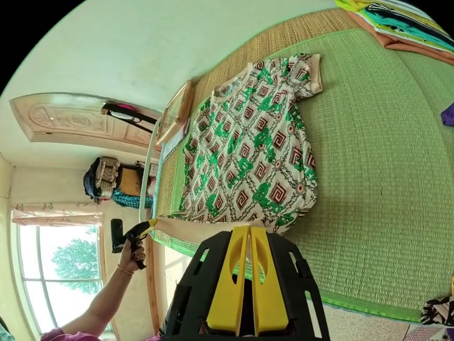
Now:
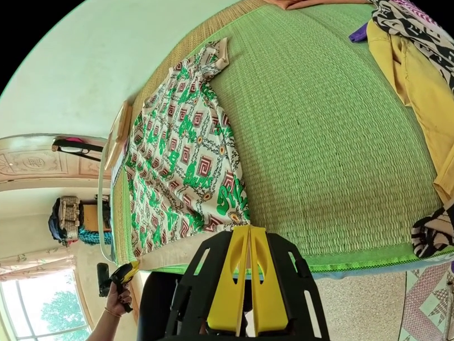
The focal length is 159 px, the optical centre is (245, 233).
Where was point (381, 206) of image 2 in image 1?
[410, 281]
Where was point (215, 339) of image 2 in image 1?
on the gripper
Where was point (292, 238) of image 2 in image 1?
[345, 282]
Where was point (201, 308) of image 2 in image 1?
on the gripper
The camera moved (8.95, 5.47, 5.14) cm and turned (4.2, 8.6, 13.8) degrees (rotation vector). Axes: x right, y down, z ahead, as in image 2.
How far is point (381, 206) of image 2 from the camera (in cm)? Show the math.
Same point in image 1: (410, 281)
Lens distortion: too large to triangulate
Depth: about 13.1 cm
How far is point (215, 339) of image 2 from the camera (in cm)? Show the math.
Same point in image 1: it moves with the camera, so can't triangulate
Depth: about 4.9 cm
